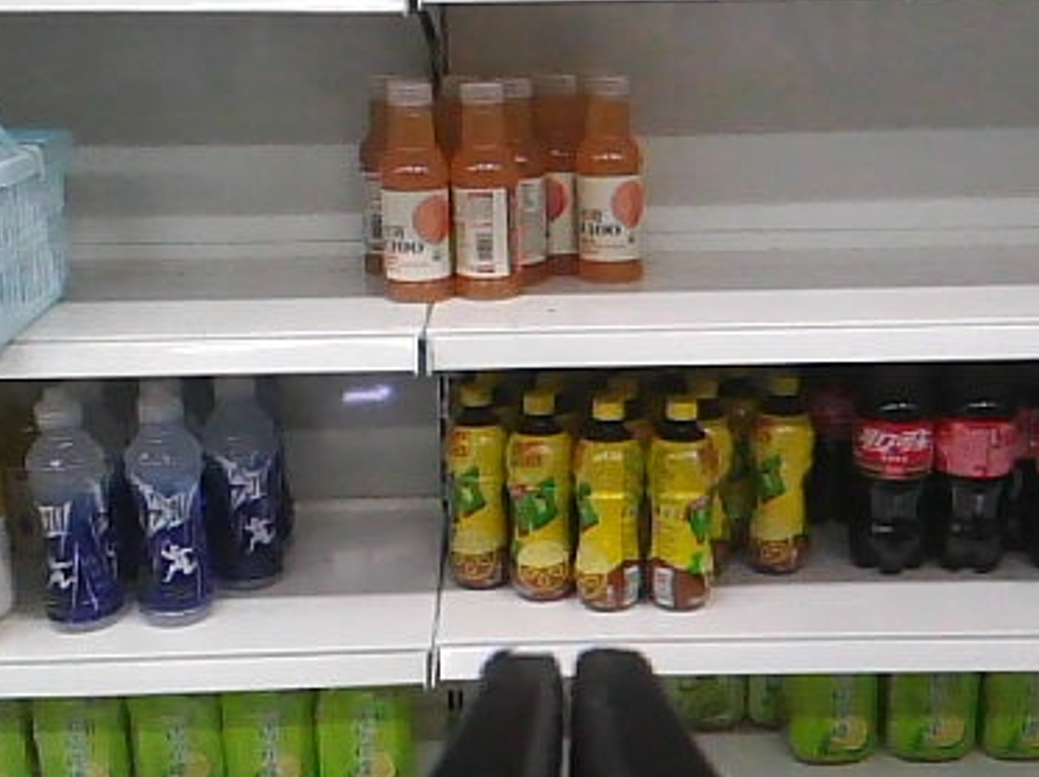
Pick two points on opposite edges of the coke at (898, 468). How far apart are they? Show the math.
Real size ≈ 7.5 cm
Endpoints: (855, 467), (933, 470)
Size in pixels = sqrt((933 - 855)^2 + (470 - 467)^2) = 78 px
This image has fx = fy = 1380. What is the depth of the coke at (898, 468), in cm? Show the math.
Depth = focal length * real size / size in pixels = 1380 * 7.5 / 78 = 132.7 cm
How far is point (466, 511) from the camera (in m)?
1.337
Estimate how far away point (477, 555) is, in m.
1.350
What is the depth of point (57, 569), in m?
1.277
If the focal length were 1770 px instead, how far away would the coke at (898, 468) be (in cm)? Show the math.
Depth = focal length * real size / size in pixels = 1770 * 7.5 / 78 = 170.2 cm
